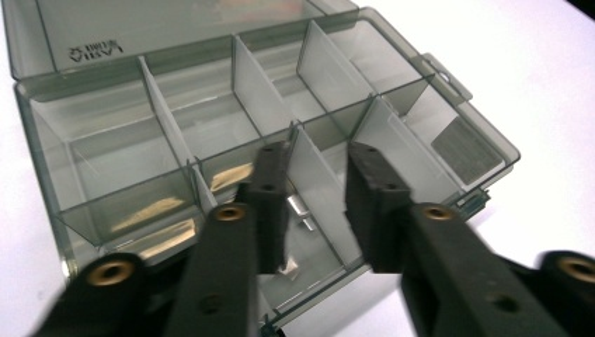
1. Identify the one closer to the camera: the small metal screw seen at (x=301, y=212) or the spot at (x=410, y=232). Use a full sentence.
Depth-wise, of the small metal screw seen at (x=301, y=212) and the spot at (x=410, y=232), the nearer is the spot at (x=410, y=232).
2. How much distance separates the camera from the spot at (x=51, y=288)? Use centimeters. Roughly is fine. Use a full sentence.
From the lens, the spot at (x=51, y=288) is about 12 cm away.
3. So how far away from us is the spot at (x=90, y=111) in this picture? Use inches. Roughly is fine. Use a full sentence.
From the lens, the spot at (x=90, y=111) is about 6 in away.
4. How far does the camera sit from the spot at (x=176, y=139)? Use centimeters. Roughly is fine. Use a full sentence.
The z-distance from the camera to the spot at (x=176, y=139) is 13 cm.
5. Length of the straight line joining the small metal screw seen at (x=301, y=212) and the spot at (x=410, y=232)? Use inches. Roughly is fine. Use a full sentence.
The real-world distance between the small metal screw seen at (x=301, y=212) and the spot at (x=410, y=232) is approximately 4 in.
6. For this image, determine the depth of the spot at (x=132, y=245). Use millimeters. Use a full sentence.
The spot at (x=132, y=245) has a depth from the camera of 135 mm.
